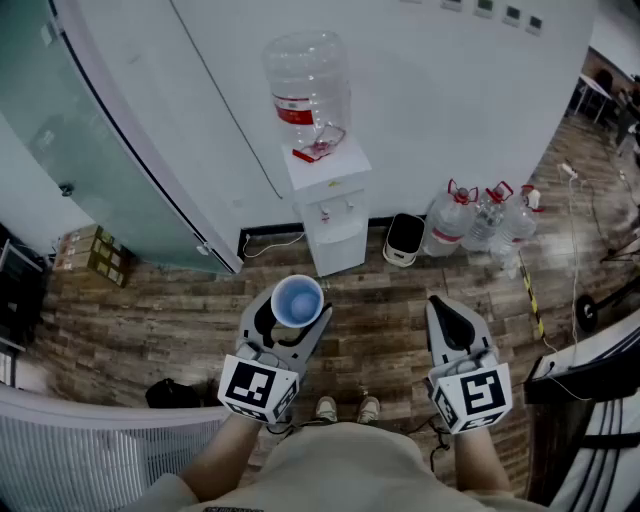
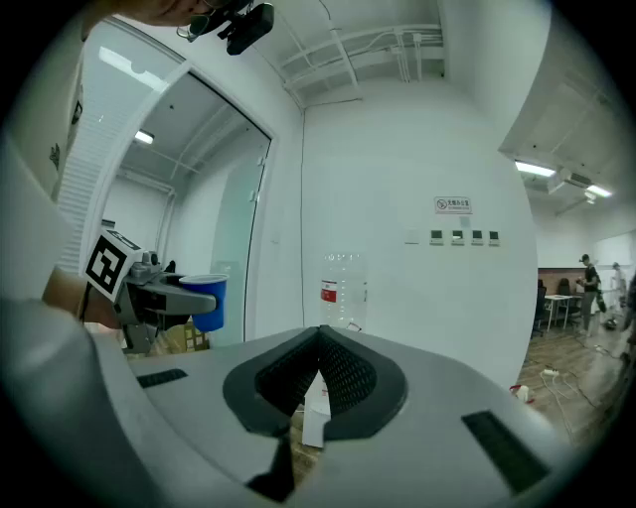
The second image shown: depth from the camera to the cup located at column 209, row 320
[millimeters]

178

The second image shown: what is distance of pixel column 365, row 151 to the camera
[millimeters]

1065

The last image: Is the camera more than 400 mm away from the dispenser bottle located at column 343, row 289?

yes

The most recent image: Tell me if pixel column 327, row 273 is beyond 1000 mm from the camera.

no

